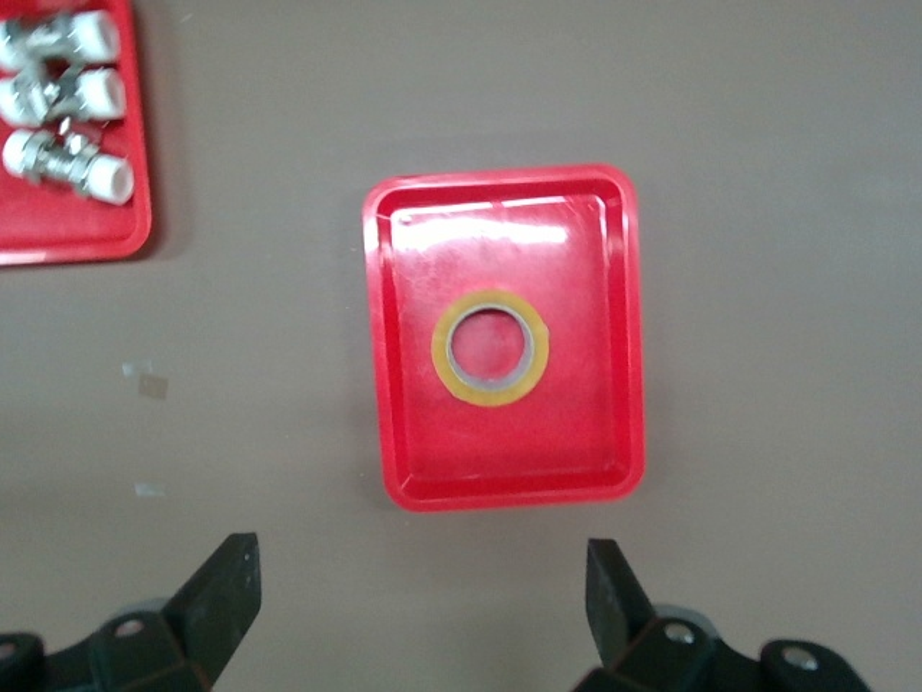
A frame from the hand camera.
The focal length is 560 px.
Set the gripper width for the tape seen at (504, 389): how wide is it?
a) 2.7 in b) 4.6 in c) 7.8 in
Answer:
b) 4.6 in
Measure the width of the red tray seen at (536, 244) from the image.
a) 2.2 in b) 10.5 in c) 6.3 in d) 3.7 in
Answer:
b) 10.5 in
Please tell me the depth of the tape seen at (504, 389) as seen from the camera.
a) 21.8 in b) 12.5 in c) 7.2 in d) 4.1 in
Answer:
a) 21.8 in
